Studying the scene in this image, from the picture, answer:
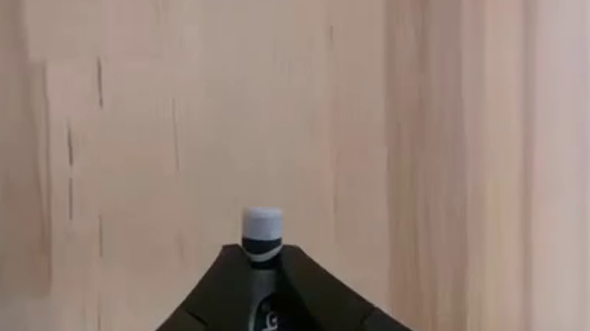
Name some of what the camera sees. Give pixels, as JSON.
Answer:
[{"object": "grey crayon", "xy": [262, 312]}]

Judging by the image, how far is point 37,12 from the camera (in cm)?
13.8

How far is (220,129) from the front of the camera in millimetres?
153

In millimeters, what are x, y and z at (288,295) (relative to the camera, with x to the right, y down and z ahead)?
(-1, 24, 89)

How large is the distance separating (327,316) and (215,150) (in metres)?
0.09

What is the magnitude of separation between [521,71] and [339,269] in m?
0.09

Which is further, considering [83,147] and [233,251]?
[83,147]

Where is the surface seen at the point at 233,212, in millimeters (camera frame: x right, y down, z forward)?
(-20, 15, 155)

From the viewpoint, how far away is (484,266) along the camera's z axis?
178 mm

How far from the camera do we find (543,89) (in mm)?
180

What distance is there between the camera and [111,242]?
145 mm

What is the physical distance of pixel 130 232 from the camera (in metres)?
0.15

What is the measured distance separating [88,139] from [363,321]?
10.6cm

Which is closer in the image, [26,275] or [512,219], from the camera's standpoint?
[26,275]

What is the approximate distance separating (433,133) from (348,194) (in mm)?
35

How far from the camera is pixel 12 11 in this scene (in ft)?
0.45

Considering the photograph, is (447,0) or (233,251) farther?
(447,0)

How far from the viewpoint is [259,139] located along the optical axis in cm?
15.6
